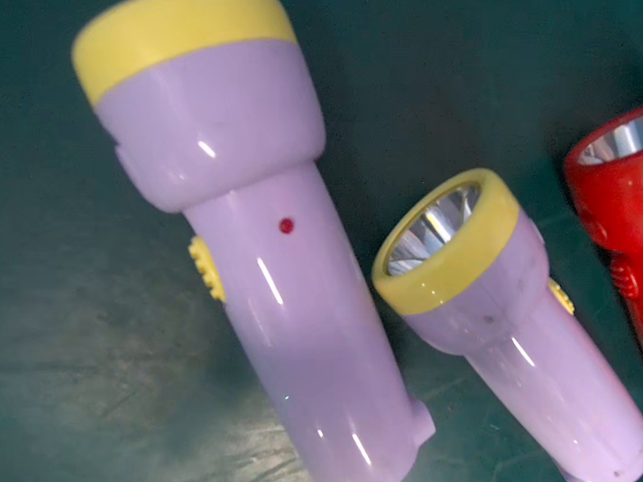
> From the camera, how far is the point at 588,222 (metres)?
0.111 metres
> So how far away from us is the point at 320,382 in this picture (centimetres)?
9.8 centimetres
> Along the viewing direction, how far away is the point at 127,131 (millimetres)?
87 millimetres
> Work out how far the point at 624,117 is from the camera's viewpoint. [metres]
0.119 metres
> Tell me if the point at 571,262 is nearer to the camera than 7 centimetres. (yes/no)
no
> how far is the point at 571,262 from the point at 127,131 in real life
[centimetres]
14.6 centimetres
